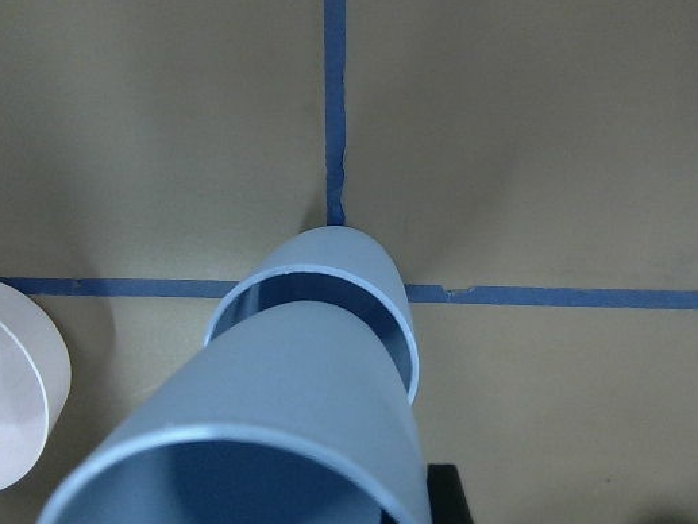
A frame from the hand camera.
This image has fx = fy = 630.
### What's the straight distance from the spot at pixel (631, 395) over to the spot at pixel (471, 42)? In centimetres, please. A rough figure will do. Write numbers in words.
twenty centimetres

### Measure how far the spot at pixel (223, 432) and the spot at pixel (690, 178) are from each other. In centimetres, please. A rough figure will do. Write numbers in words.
twenty-six centimetres

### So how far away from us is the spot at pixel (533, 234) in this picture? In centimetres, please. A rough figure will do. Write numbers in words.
thirty centimetres

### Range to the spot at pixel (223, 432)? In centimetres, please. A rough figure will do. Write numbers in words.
eleven centimetres

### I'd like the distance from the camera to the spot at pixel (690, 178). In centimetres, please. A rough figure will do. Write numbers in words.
twenty-nine centimetres

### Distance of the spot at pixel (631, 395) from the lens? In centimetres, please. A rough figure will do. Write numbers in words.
thirty-two centimetres

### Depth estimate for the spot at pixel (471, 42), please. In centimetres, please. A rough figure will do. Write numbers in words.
twenty-eight centimetres

